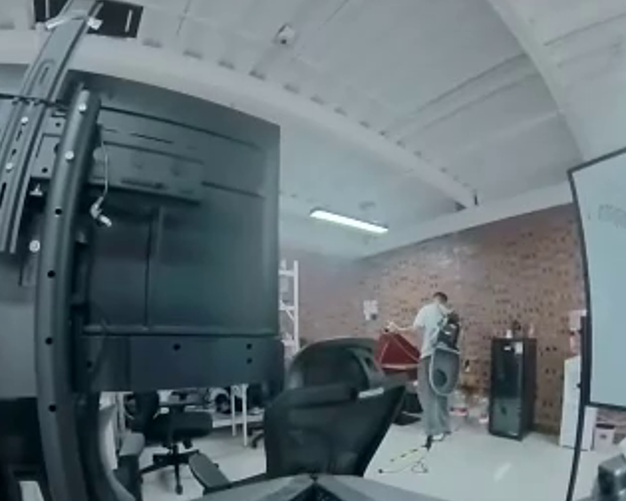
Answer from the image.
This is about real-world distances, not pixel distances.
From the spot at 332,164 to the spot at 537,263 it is 94.4 in.
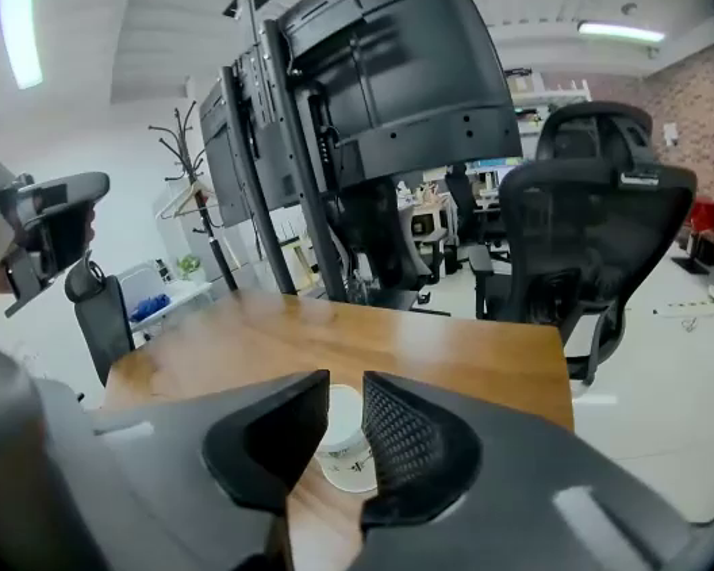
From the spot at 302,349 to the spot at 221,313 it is 16.6 in.
